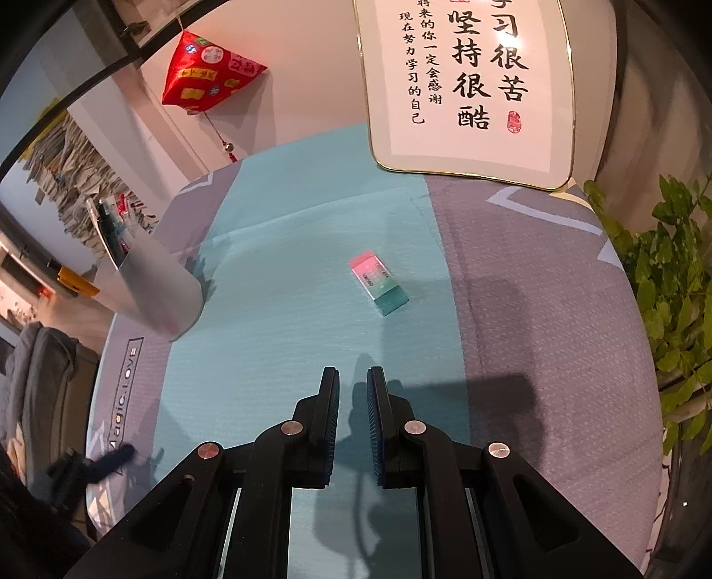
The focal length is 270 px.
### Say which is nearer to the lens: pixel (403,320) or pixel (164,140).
pixel (403,320)

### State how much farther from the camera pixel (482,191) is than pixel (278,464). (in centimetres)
14.3

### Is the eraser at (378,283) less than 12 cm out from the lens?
no

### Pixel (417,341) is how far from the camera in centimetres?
16.4

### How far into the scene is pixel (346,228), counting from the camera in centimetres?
22.7

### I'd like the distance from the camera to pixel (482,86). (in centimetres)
15.7

